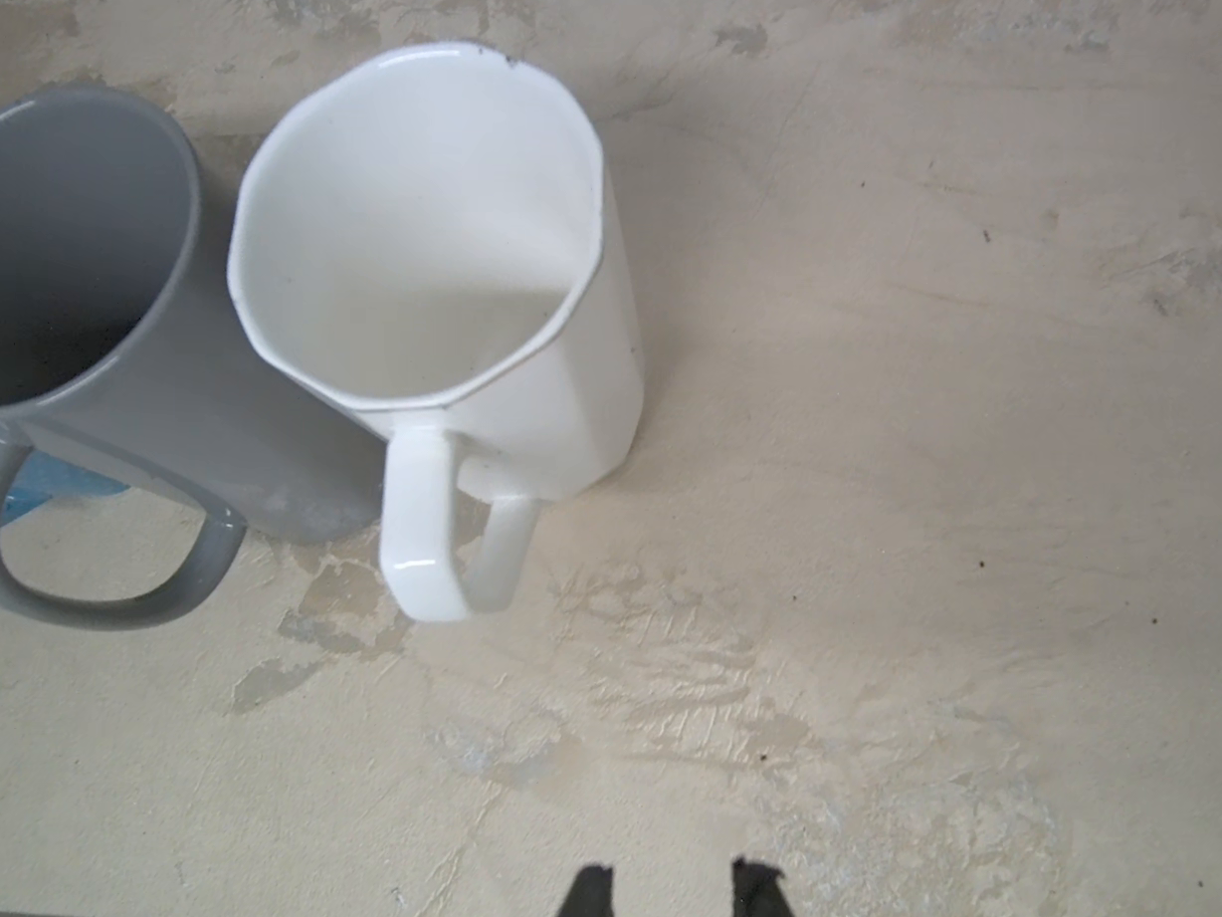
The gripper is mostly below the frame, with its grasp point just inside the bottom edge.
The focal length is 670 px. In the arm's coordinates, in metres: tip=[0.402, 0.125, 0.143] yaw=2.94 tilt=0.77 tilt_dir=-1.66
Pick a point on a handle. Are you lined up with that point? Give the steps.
Handle: at (436, 594)
Spot straight below the gripper: (710, 823)
Gap right in the image: about -0.052 m
Gap up in the image: about 0.051 m
Image right, in the arm's axes = (cos(yaw), sin(yaw)) = (cos(2.94), sin(2.94)) = (-0.980, 0.200)
Image up, in the arm's axes = (-sin(yaw), cos(yaw)) = (-0.200, -0.980)
Move = gap right * image right + gap up * image up = -0.052 * (-0.980, 0.200) + 0.051 * (-0.200, -0.980) = (0.041, -0.060) m
New position = tip + move = (0.402, 0.125) + (0.041, -0.060) = (0.443, 0.065) m
Distance to move = sqrt(0.041^2 + (-0.060)^2) = 0.073 m
Lined up (within 0.02 m)? 0.073 >= 0.02, so no
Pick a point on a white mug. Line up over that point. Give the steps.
White mug: at (429, 283)
Spot straight below the gripper: (710, 823)
Gap right in the image: about -0.078 m
Gap up in the image: about 0.148 m
Image right, in the arm's axes = (cos(yaw), sin(yaw)) = (cos(2.94), sin(2.94)) = (-0.980, 0.200)
Image up, in the arm's axes = (-sin(yaw), cos(yaw)) = (-0.200, -0.980)
Move = gap right * image right + gap up * image up = -0.078 * (-0.980, 0.200) + 0.148 * (-0.200, -0.980) = (0.047, -0.161) m
New position = tip + move = (0.402, 0.125) + (0.047, -0.161) = (0.449, -0.036) m
Distance to move = sqrt(0.047^2 + (-0.161)^2) = 0.168 m
Lined up to begin with (within 0.02 m)? 0.168 >= 0.02, so no
